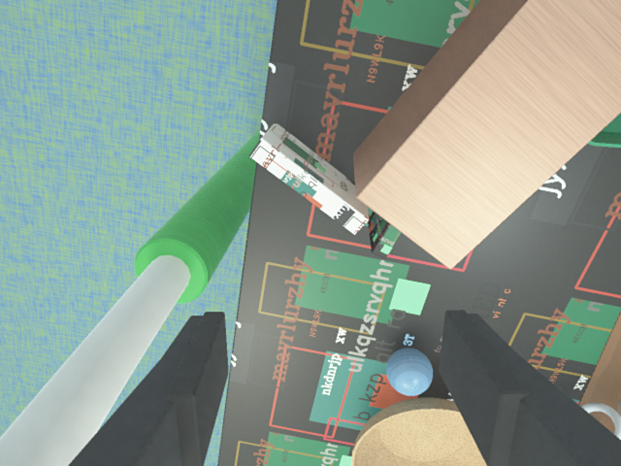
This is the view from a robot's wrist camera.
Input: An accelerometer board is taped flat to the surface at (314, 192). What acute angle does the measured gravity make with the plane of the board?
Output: Roughly 90°.
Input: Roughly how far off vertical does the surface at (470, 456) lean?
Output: Roughly 51°.
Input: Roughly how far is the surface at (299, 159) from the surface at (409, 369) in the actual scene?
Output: Roughly 11 in.
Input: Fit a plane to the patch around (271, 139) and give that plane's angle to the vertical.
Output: Roughly 1°.
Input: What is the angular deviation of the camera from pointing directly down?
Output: Roughly 25°.
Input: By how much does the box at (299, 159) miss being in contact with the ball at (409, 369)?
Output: Roughly 8 in.
